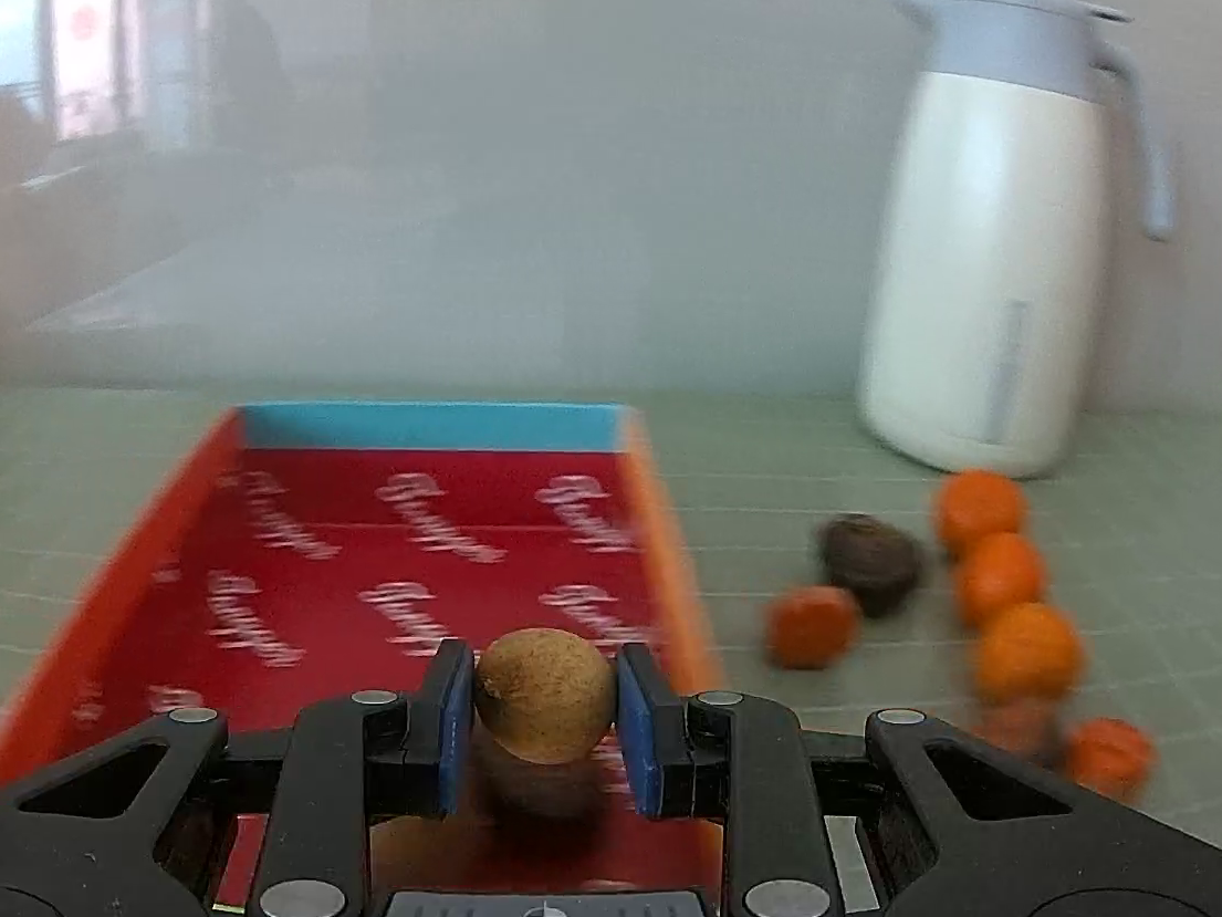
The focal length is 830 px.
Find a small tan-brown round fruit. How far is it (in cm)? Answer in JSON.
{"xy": [543, 685], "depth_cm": 13.1}
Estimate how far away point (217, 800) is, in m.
0.086
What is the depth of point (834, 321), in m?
0.506
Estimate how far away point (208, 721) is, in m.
0.093
